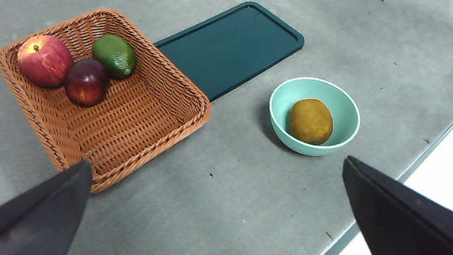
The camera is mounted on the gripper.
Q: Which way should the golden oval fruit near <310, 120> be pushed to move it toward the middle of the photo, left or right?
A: Left.
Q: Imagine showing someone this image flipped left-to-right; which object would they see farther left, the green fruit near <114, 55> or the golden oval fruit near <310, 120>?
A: The golden oval fruit.
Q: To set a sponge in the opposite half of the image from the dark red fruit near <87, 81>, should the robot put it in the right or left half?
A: Right.
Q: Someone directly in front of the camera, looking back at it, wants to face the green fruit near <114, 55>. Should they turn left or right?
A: Right.
